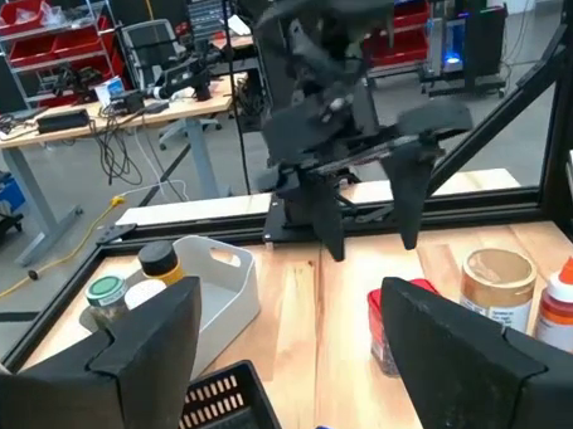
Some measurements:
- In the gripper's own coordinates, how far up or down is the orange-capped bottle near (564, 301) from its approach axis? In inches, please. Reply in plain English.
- In the gripper frame, the vertical correction needed to align with the orange-capped bottle near (564, 301) is 5 inches down.
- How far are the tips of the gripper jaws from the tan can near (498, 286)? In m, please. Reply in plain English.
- From the end effector fingertips to the tan can near (498, 286) it is 0.31 metres.
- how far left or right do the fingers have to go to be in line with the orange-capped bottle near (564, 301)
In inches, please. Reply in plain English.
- Relative to the jaws, the side-to-side position of the orange-capped bottle near (564, 301) is 10 inches to the right.
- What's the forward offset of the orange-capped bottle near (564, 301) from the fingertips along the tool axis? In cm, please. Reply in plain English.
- The along-axis distance from the fingertips to the orange-capped bottle near (564, 301) works out to 21 centimetres.
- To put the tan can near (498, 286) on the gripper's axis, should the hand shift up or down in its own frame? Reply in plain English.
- In the gripper frame, the vertical direction toward the tan can near (498, 286) is down.
